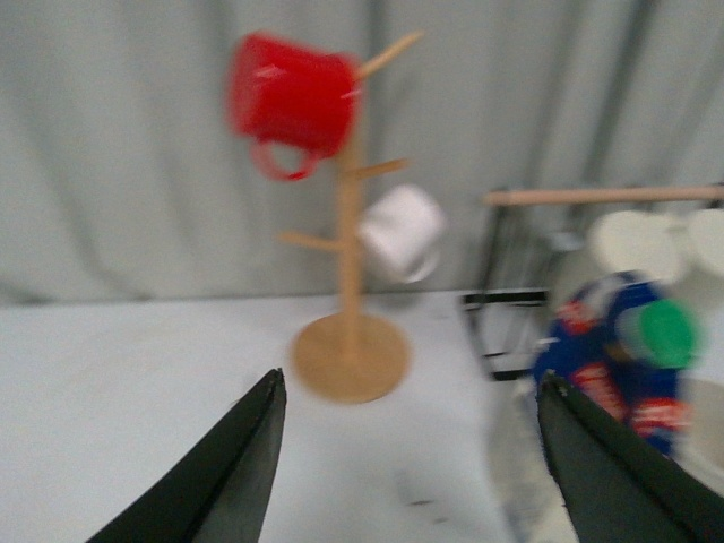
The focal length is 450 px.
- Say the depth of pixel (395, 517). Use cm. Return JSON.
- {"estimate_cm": 35}
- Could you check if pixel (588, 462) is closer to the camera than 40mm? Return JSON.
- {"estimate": false}
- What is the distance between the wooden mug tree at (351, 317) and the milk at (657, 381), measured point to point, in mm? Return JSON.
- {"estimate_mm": 270}
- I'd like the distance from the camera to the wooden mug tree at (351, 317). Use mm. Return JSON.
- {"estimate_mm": 441}
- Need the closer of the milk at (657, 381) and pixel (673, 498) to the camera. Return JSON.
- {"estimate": "pixel (673, 498)"}
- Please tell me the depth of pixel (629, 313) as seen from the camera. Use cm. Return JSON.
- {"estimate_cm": 24}
